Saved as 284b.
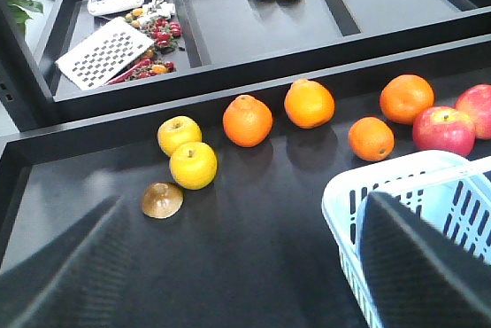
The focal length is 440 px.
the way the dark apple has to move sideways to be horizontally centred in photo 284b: left.
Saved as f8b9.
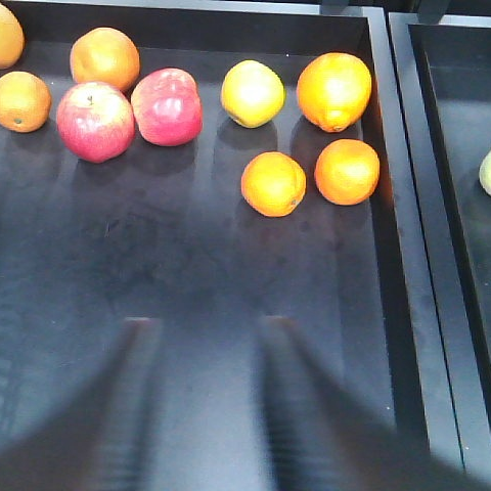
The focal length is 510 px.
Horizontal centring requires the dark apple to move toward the right.
